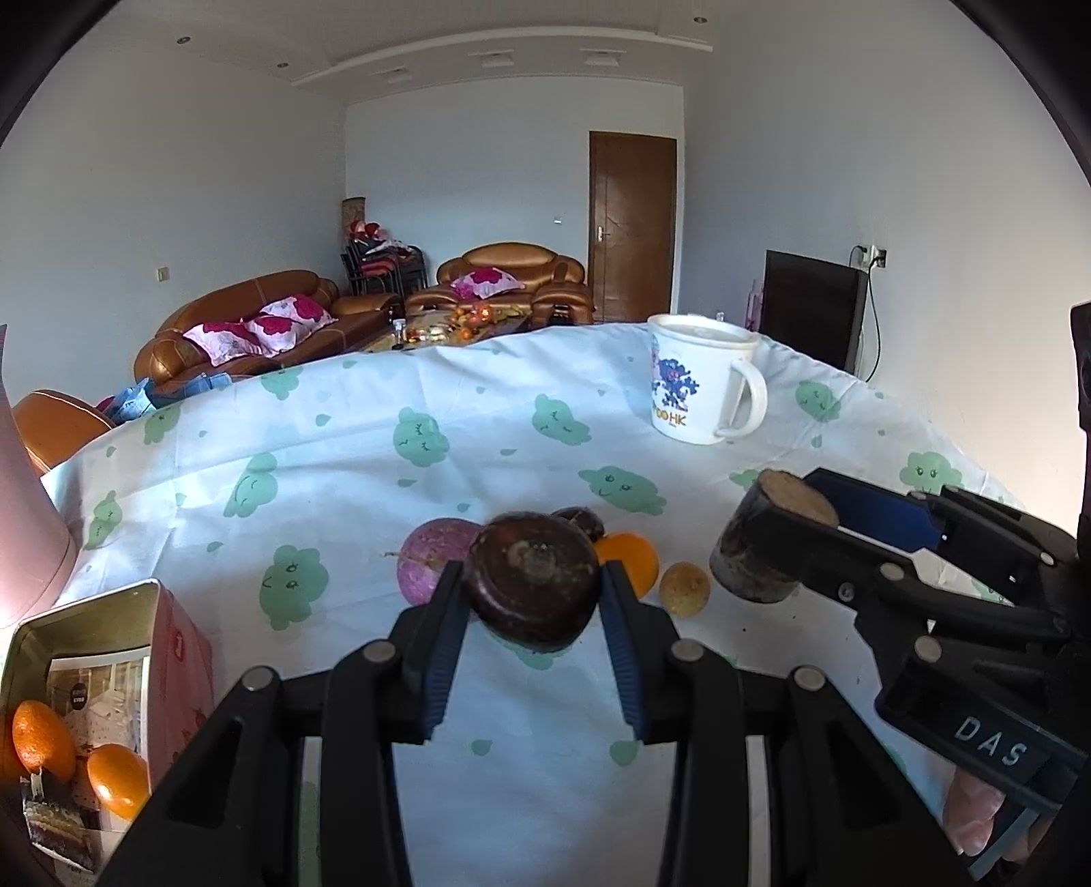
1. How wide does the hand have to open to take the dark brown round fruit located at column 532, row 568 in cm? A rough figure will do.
4
